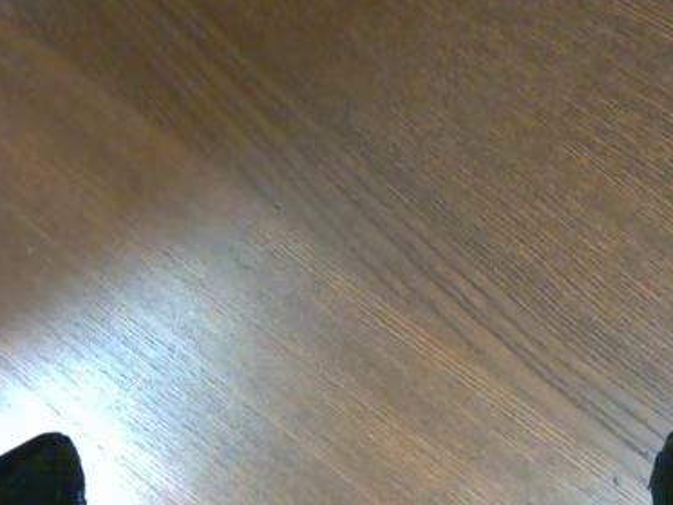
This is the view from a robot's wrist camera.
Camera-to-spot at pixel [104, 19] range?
11.7in
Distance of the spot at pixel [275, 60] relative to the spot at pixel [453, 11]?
3.2in
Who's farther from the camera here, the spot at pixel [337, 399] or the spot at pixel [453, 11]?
The spot at pixel [337, 399]
